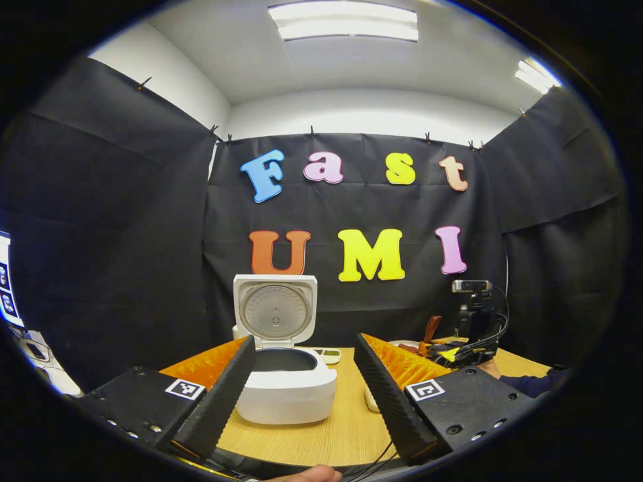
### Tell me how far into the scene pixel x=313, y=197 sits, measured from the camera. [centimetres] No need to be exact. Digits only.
114

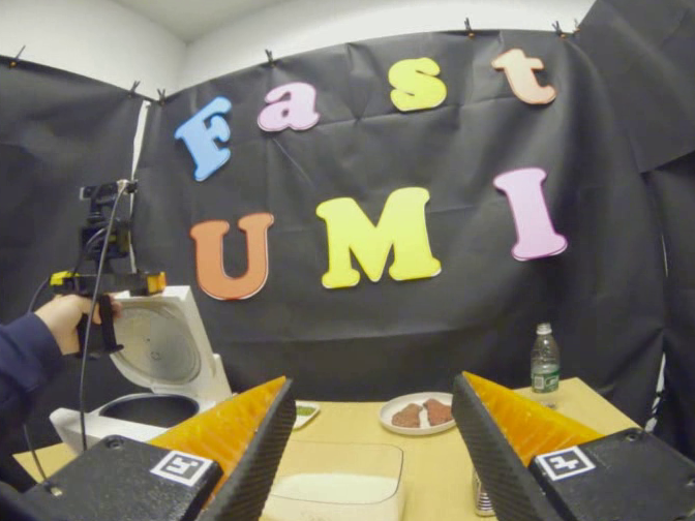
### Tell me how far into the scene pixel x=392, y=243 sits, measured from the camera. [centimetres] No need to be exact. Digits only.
96

